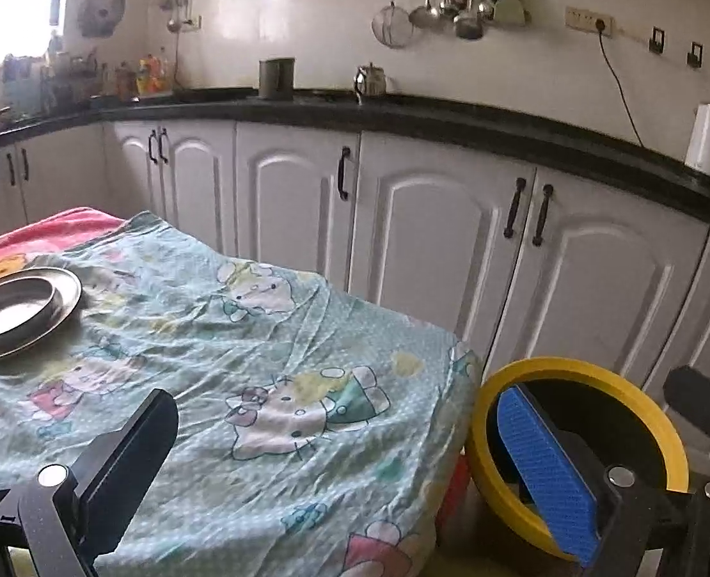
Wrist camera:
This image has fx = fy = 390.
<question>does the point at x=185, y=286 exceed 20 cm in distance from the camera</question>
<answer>Yes.</answer>
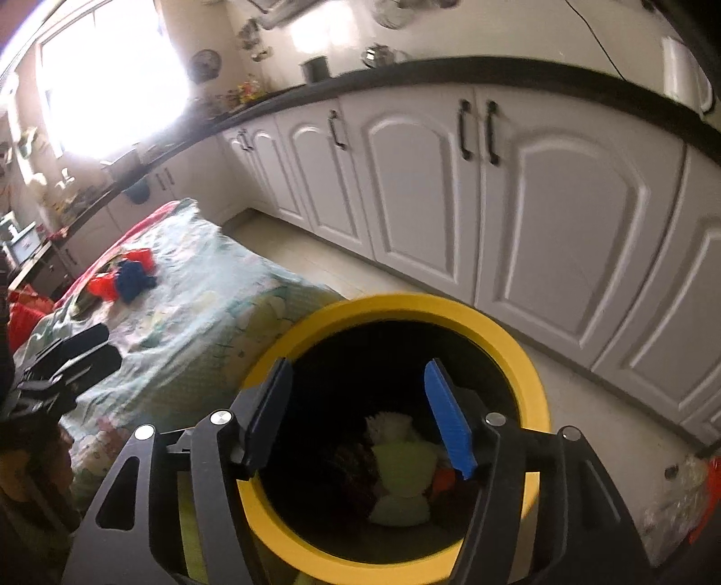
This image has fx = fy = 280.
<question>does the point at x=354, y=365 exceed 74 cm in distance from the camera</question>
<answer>No.</answer>
